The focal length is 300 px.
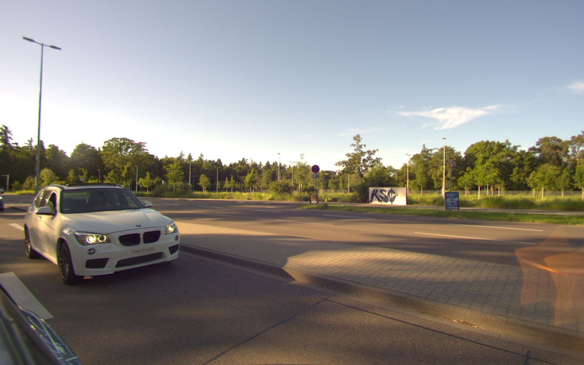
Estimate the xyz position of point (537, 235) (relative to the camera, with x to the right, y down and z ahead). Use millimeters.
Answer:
(7303, 1532, 8859)

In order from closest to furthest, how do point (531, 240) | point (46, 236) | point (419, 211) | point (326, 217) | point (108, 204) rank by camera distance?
point (46, 236), point (108, 204), point (531, 240), point (326, 217), point (419, 211)

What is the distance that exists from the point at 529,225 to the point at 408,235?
21.8ft

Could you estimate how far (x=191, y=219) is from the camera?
1427 centimetres

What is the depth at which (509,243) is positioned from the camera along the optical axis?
7491mm

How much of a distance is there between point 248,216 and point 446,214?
1019 cm

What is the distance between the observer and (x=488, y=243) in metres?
7.53

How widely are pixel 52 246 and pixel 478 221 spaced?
14998 mm

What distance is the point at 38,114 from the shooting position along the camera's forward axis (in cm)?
2291

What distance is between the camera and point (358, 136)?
2872cm

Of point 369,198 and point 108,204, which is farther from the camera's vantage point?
point 369,198

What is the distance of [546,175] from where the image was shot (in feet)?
152

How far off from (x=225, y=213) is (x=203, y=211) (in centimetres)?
225

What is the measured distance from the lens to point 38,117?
2292cm

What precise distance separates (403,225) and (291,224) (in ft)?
13.9

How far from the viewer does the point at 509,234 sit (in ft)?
29.4

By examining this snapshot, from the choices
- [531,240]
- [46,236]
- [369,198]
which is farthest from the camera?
[369,198]

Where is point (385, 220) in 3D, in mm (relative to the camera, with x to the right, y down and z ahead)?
(4261, 1672, 13249)

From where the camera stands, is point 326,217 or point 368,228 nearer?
point 368,228

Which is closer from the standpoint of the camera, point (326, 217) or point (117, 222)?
point (117, 222)

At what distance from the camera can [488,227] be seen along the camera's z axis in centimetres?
1080

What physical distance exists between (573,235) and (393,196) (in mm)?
16194

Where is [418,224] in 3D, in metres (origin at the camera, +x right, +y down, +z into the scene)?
(5.14, 1.63, 11.94)
